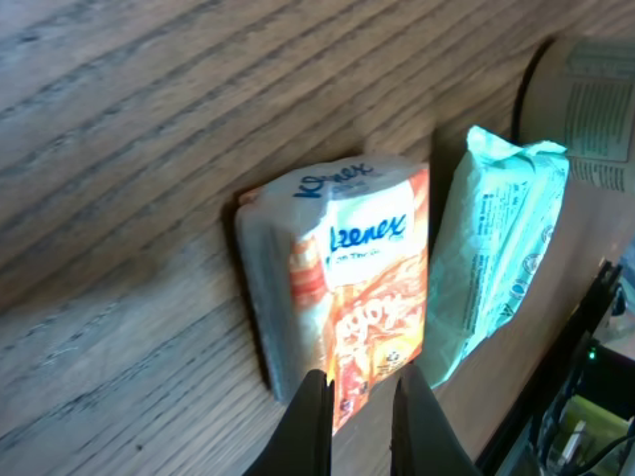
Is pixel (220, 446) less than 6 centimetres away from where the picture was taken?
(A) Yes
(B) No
B
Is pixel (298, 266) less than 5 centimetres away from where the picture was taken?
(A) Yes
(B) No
B
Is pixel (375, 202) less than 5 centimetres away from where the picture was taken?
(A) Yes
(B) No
B
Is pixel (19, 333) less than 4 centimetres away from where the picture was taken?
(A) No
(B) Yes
A
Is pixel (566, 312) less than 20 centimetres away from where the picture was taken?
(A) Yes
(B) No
B
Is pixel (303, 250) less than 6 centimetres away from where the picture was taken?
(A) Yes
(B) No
B
